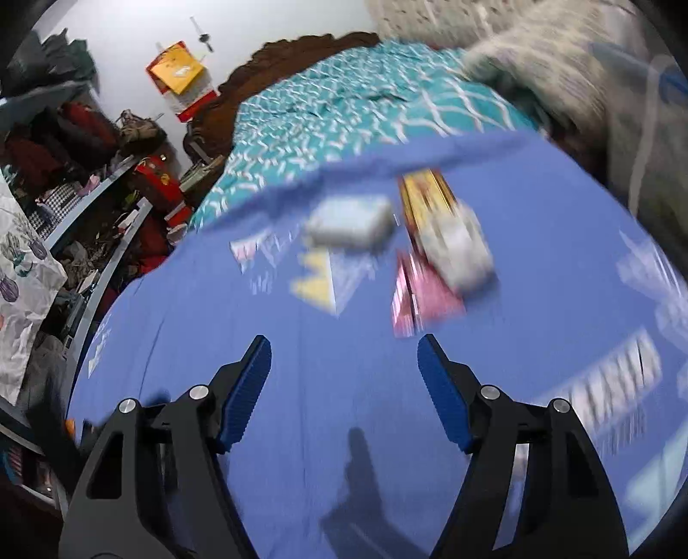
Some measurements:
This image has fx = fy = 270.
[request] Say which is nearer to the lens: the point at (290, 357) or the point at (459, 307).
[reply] the point at (459, 307)
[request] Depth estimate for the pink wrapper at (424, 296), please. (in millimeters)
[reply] 202 mm
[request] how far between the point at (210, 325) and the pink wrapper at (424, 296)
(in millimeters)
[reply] 257 mm
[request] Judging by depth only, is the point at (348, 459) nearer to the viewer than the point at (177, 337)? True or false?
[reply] true
